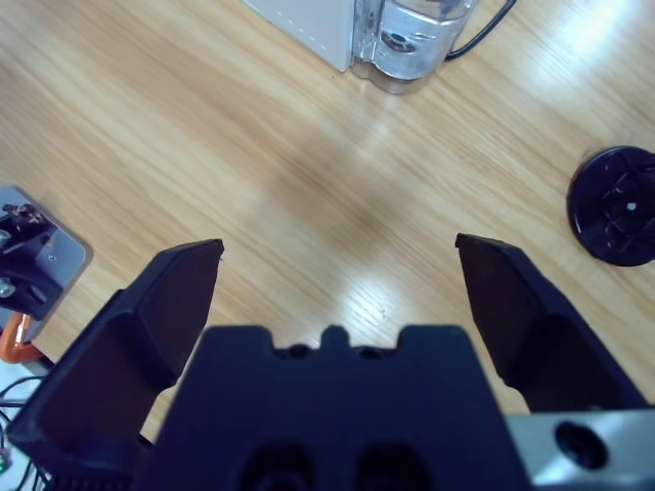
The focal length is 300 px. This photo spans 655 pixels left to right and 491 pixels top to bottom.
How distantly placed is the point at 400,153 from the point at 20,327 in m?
0.383

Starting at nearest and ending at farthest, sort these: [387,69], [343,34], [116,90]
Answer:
[343,34], [387,69], [116,90]

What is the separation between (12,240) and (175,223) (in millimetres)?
132

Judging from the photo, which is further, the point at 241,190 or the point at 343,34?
the point at 241,190

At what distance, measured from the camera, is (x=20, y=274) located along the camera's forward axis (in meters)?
0.254

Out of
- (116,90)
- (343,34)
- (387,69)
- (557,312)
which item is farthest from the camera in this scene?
(116,90)

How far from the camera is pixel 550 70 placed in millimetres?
281

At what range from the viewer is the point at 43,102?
0.280 meters

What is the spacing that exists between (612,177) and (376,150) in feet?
0.712

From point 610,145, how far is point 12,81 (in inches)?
22.93

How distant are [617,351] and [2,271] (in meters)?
0.551

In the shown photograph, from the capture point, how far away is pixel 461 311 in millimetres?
284

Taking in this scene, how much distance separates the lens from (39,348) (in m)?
0.283

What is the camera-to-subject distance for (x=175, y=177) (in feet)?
0.923

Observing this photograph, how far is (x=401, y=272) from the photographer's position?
0.929 ft

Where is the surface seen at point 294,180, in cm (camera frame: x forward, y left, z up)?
(28.2, 3.8, 7.3)

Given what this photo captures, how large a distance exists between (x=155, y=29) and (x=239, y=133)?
0.424 ft

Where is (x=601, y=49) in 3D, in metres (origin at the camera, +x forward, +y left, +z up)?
(0.280, -0.256, 0.202)

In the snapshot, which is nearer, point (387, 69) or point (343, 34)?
point (343, 34)

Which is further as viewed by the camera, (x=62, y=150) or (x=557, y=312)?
(x=62, y=150)

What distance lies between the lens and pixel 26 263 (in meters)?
0.266

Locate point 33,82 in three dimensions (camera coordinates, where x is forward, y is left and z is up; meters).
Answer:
(0.280, 0.293, 0.172)

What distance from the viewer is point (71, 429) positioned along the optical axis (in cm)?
5.8
